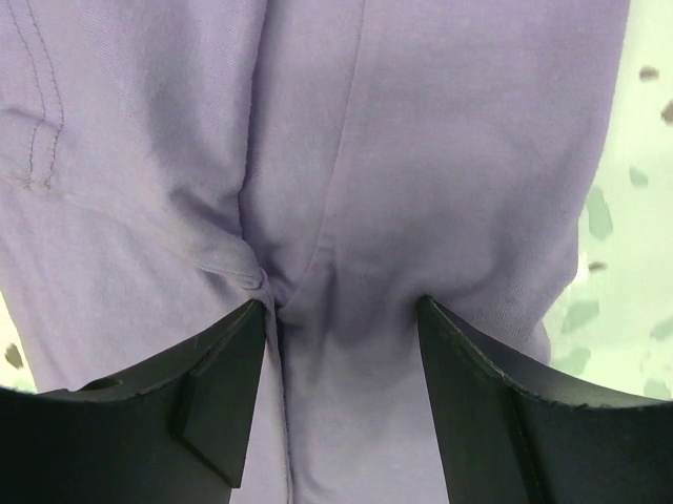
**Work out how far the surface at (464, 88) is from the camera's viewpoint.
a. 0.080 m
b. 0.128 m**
b

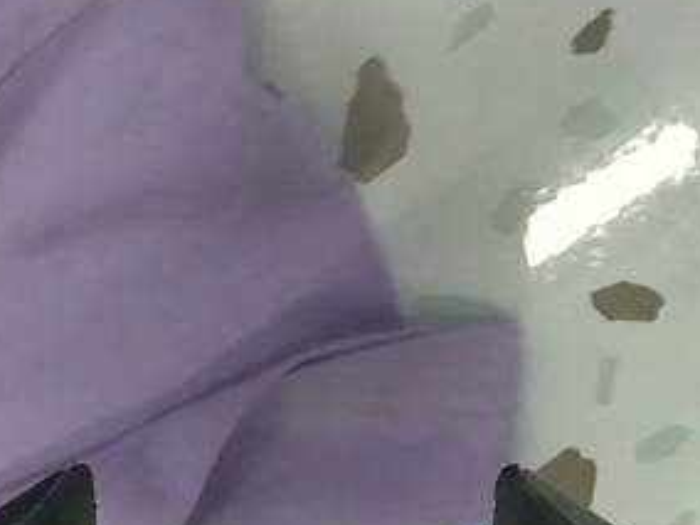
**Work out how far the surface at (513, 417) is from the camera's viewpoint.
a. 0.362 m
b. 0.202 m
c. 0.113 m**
b

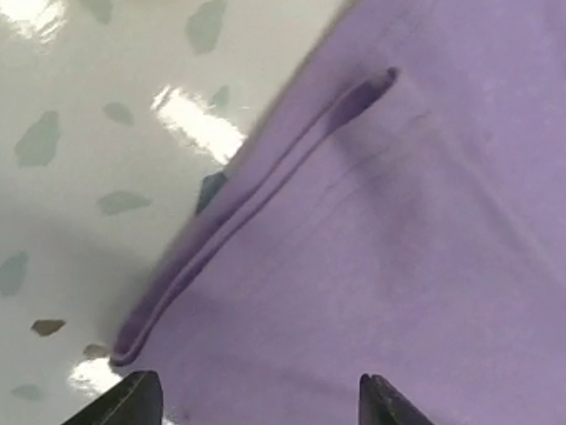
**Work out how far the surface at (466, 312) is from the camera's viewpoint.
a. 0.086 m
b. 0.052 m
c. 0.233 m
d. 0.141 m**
c

